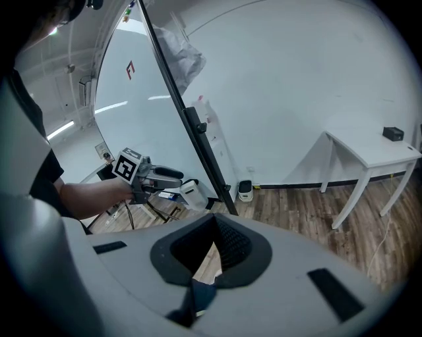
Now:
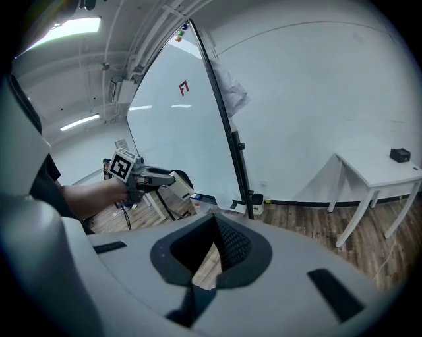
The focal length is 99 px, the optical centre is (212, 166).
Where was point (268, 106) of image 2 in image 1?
[247, 84]
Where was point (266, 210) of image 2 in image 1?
[256, 196]
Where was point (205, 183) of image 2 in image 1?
hidden
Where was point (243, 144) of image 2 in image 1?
[203, 125]
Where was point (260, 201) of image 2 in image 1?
[249, 187]
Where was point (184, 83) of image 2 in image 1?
[130, 64]
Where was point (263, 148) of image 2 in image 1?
[246, 131]
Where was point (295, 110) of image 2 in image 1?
[278, 86]
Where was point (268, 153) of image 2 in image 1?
[251, 136]
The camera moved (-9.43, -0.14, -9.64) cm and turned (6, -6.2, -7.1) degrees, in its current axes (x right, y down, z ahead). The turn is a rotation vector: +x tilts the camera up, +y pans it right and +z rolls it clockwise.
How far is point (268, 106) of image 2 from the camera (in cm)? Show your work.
Same point in image 1: (247, 84)
Lens distortion: too large to triangulate
Estimated depth ≈ 87.1 cm
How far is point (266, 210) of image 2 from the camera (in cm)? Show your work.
Same point in image 1: (256, 196)
Lens distortion: too large to triangulate
Estimated depth ≈ 126.7 cm
